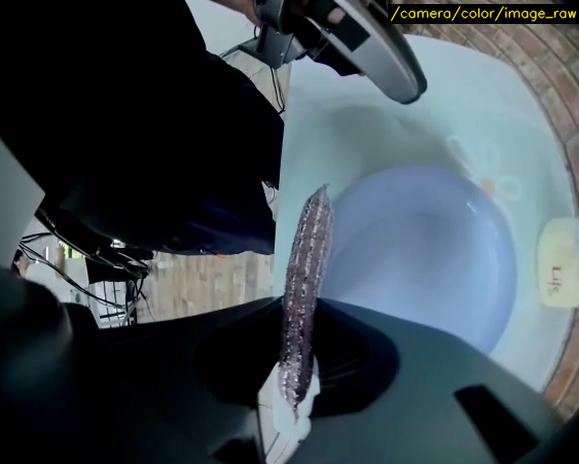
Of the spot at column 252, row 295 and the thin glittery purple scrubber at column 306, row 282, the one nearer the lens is the thin glittery purple scrubber at column 306, row 282.
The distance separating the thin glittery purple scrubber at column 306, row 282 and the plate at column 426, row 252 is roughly 14.3 centimetres.
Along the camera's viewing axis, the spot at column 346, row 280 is 16.1 centimetres out.
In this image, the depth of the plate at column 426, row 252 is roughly 13.1 centimetres.
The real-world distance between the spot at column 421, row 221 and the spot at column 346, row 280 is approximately 10.5 centimetres.
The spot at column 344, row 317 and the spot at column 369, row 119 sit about 23.0 centimetres from each other.
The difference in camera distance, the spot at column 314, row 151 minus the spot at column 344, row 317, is 11.7 centimetres.
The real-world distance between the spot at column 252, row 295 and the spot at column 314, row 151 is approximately 121.9 centimetres.
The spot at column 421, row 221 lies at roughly 13.4 centimetres from the camera.
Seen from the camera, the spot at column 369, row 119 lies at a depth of 16.4 centimetres.
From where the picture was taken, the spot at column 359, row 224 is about 15.4 centimetres away.
